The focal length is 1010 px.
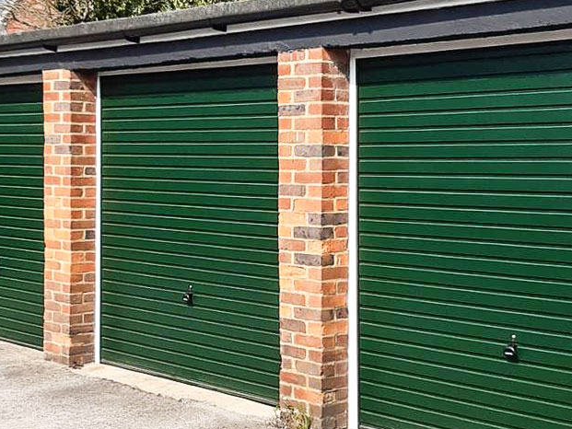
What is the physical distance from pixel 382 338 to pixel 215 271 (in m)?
1.67

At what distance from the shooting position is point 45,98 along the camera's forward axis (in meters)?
9.06

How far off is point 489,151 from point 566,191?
0.57 metres

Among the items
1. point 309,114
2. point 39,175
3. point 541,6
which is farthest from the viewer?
point 39,175

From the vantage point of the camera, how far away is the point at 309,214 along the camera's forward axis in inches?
268

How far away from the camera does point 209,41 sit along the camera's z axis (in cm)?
753

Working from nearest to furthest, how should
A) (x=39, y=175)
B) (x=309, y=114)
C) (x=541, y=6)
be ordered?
1. (x=541, y=6)
2. (x=309, y=114)
3. (x=39, y=175)

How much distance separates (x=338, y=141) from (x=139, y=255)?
2.54 meters

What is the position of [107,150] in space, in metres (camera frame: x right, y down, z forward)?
(-1.59, -0.57, 8.91)

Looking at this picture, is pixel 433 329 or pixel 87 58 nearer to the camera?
pixel 433 329

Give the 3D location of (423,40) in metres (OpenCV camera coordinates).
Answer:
(0.86, -1.09, 6.33)

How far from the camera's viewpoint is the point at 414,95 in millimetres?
6550

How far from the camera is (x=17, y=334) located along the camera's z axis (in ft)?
32.3

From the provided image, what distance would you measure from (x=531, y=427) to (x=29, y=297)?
5.40 m

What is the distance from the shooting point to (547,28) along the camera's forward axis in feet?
18.8

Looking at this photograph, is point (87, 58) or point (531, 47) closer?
point (531, 47)

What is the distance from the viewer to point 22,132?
9784 millimetres

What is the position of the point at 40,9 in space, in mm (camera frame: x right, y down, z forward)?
(-5539, -4634, 22591)

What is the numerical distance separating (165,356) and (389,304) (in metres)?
2.42

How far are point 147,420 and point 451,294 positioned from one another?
7.79 ft

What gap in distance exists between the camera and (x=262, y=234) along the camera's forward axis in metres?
7.51

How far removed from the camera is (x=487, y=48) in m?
6.13

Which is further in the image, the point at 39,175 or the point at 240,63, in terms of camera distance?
the point at 39,175
